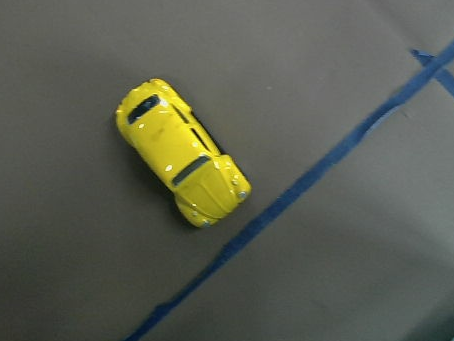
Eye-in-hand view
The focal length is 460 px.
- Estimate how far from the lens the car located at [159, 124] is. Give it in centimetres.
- 29.9 cm
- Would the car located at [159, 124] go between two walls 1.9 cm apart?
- no
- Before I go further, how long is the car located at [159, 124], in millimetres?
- 106 mm
